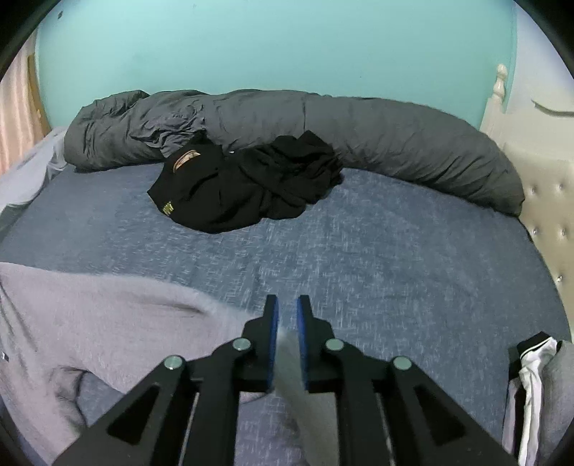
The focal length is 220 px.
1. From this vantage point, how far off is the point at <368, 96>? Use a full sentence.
From the lens, the point at <368, 96> is about 66.9 cm away.
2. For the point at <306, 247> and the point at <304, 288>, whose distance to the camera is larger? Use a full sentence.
Of the point at <306, 247> and the point at <304, 288>, the one with the larger depth is the point at <306, 247>.
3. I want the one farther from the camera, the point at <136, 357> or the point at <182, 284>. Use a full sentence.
Between the point at <136, 357> and the point at <182, 284>, the greater distance from the camera belongs to the point at <182, 284>.
